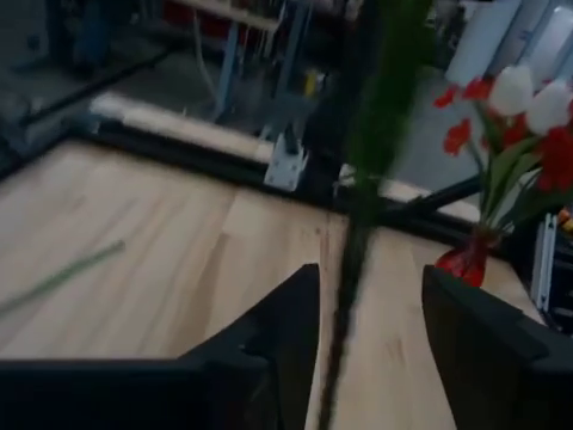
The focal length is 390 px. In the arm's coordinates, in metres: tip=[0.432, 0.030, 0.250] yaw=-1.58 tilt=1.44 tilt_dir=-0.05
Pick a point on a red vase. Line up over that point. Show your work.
Red vase: pixel (468, 258)
Where the gripper would land: below the image
Offset right in the image ~ 0.219 m
Offset up in the image ~ 0.348 m
Image right, in the arm's axes = (cos(yaw), sin(yaw)) = (cos(-1.58), sin(-1.58)) = (-0.009, -1.000)
Image up, in the arm's axes = (-sin(yaw), cos(yaw)) = (1.000, -0.009)
Move = offset right * image right + offset up * image up = 0.219 * (-0.009, -1.000) + 0.348 * (1.000, -0.009) = (0.346, -0.222) m
New position = tip + move = (0.432, 0.030) + (0.346, -0.222) = (0.778, -0.192) m
Length of the move = sqrt(0.346**2 + (-0.222)**2) = 0.411 m
Already lined up (within 0.02 m)? 0.411 >= 0.02, so no
